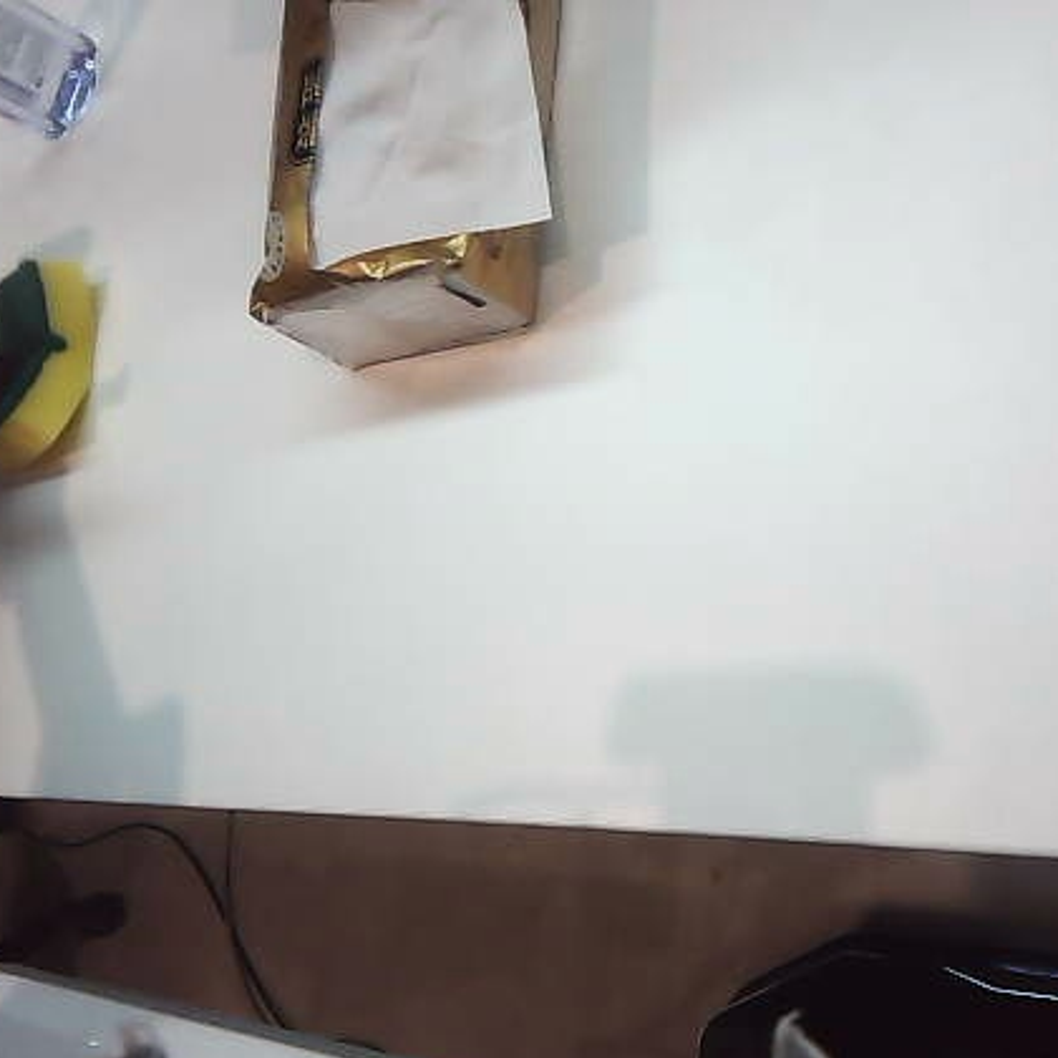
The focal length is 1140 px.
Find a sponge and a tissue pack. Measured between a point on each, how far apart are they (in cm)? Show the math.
Sponge: at (44, 303), depth ≈ 58.4 cm
Tissue pack: at (452, 288), depth ≈ 38.7 cm
Difference in the image plane ≈ 23.3 cm
Depth difference = 58.4 - 38.7 = 19.7 cm
Total distance = sqrt(difference in the image plane^2 + depth difference^2) = sqrt(23.3^2 + 19.7^2) = 30.5 cm
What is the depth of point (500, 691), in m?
0.40
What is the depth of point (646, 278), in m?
0.39
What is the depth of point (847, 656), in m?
0.32
